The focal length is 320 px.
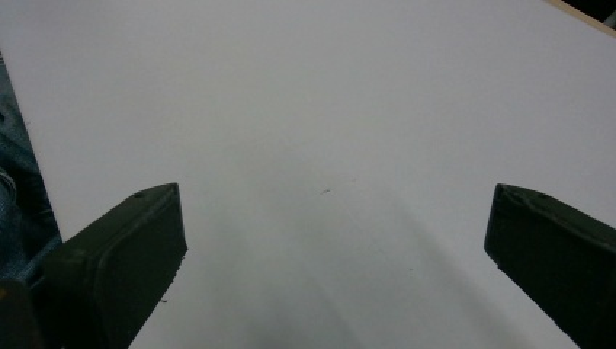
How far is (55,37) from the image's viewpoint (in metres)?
0.215

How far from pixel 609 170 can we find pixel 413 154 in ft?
0.448

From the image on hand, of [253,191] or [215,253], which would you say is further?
[253,191]

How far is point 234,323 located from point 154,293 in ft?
0.205

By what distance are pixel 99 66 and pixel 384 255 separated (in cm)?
21.1

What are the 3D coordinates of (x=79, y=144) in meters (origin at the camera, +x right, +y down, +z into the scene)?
(-0.122, -0.016, 0.167)

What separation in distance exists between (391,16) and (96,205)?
0.924 feet

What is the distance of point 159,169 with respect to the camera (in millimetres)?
165

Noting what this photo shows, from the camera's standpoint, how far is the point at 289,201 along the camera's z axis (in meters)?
0.164

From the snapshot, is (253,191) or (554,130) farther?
(554,130)

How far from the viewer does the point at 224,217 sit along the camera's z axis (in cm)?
15.4

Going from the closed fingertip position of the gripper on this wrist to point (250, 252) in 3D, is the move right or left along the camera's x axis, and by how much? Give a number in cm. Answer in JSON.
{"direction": "left", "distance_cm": 3.5}

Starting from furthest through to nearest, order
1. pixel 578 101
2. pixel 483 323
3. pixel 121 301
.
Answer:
1. pixel 578 101
2. pixel 483 323
3. pixel 121 301

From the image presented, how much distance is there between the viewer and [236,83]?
21.1cm

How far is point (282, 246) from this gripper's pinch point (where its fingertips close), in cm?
5.1

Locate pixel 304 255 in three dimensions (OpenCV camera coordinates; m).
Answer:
(-0.001, 0.038, 0.149)

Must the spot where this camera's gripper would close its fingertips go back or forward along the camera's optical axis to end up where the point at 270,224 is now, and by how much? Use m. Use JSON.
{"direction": "forward", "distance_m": 0.043}

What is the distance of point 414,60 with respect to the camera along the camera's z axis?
0.255 meters

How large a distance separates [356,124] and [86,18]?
0.703ft

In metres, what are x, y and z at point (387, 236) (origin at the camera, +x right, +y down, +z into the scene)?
(0.040, 0.031, 0.160)

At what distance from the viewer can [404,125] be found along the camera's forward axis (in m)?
0.208

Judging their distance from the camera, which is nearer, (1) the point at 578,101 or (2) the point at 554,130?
(2) the point at 554,130

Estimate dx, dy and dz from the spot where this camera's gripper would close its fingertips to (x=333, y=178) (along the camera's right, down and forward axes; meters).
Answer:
(0.006, -0.004, 0.064)

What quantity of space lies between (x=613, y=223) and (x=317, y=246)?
177 millimetres

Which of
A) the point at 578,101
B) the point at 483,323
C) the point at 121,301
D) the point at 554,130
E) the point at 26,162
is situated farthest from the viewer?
the point at 578,101

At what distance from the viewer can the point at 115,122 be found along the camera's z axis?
0.179 meters

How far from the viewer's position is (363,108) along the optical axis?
0.700 ft
